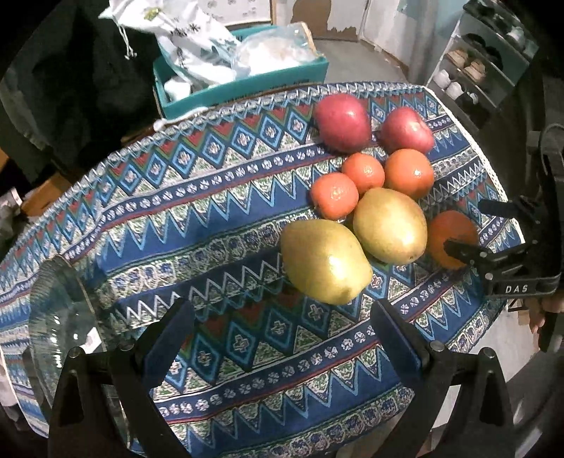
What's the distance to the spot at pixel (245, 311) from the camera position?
7.1 in, roughly.
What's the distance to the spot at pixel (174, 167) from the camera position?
8.4 in, roughly.
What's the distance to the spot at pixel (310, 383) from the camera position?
6.2 in, roughly.
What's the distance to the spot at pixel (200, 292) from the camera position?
7.1 in, roughly.
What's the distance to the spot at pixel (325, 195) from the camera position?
7.5 in, roughly.
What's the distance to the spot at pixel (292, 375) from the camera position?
6.4 in, roughly.
